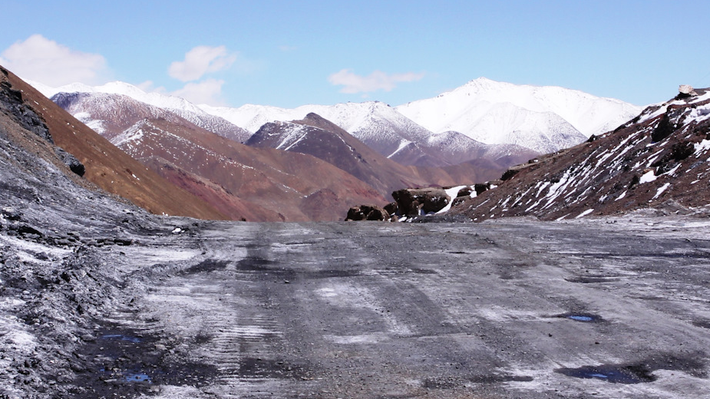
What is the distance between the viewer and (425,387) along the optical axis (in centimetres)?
837

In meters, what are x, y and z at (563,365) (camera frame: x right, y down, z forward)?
(2.03, 1.60, 9.11)

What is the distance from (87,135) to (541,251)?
42.2m

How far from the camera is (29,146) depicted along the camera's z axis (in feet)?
94.7

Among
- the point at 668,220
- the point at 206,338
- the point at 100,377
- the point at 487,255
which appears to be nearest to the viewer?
the point at 100,377

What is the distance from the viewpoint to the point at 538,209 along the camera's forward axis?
149 ft

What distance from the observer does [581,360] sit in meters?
9.32

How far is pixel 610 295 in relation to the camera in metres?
13.0

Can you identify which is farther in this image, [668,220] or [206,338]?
[668,220]

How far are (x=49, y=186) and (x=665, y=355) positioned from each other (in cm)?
1669

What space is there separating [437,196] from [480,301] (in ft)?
141

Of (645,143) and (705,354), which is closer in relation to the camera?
(705,354)

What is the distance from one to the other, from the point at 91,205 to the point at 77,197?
707 millimetres

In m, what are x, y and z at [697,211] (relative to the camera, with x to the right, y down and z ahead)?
(10.13, 0.32, 27.46)

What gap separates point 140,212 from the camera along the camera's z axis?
23.7m

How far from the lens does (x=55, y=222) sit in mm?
17687

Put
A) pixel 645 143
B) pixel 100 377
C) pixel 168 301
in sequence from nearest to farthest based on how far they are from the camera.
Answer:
pixel 100 377 < pixel 168 301 < pixel 645 143

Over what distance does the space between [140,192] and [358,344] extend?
40.0m

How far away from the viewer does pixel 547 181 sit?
160 ft

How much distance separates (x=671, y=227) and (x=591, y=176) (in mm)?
22080

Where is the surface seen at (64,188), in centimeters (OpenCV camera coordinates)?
(-753, -30, 2345)

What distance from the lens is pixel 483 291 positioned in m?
13.4

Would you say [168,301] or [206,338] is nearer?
[206,338]
